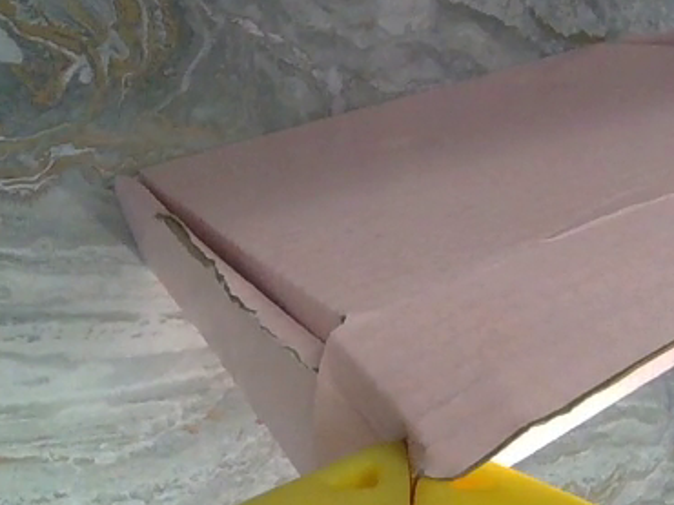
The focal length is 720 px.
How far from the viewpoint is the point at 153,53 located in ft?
0.697

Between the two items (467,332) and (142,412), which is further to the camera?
(142,412)

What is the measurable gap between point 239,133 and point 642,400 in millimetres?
212

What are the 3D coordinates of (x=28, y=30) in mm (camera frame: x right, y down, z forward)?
(-84, -61, 199)

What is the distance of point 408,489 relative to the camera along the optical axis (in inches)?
3.03

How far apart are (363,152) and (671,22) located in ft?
0.633

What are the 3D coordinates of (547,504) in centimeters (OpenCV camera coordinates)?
(2.1, 2.5, 7.2)

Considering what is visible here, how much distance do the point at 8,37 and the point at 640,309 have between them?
177 millimetres

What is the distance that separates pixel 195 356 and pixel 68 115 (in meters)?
0.080

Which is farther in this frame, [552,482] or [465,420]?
[552,482]

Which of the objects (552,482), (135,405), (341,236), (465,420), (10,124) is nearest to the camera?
(465,420)

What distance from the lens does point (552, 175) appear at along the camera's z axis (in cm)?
14.6

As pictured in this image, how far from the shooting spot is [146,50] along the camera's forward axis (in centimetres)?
21.2

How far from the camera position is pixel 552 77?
9.01 inches

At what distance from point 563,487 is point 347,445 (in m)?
0.218

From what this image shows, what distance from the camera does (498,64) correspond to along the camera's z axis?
26.2cm

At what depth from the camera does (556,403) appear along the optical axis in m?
0.088

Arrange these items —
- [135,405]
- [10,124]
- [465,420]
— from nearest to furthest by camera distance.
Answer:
[465,420] < [10,124] < [135,405]

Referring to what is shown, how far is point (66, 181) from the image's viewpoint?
8.15 inches

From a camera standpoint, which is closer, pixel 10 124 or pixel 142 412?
pixel 10 124

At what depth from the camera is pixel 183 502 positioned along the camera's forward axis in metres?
0.230

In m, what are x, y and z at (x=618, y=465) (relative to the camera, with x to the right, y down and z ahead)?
(0.123, 0.093, 0.307)

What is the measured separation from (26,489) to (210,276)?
0.356 feet
